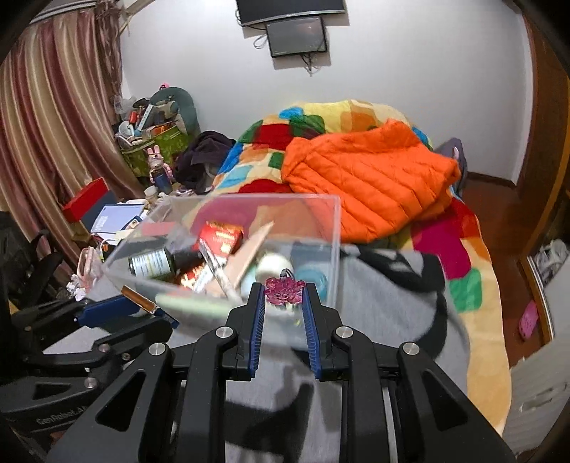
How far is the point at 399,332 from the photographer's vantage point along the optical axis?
0.593 feet

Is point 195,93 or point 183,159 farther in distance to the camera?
point 195,93

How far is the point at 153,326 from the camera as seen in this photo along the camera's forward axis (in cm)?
10.9

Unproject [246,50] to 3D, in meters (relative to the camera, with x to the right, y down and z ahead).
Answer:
(-0.253, -1.393, 1.195)

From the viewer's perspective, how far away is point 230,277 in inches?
9.42

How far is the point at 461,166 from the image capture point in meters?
1.14

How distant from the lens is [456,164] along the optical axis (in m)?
0.36

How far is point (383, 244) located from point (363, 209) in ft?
0.29

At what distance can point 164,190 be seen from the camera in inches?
41.97

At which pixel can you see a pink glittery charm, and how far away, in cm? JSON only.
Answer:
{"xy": [284, 291], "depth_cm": 12.2}

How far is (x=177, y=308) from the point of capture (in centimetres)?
19.4

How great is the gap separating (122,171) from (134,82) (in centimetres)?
94.3

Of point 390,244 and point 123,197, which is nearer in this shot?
point 390,244

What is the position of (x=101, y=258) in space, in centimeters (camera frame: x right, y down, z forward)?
(-70.1, 8.6, 65.2)

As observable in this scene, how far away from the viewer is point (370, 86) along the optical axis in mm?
1218

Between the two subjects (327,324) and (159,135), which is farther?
(159,135)

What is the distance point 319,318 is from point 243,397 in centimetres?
13.4

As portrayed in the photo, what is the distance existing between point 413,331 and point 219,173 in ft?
2.73
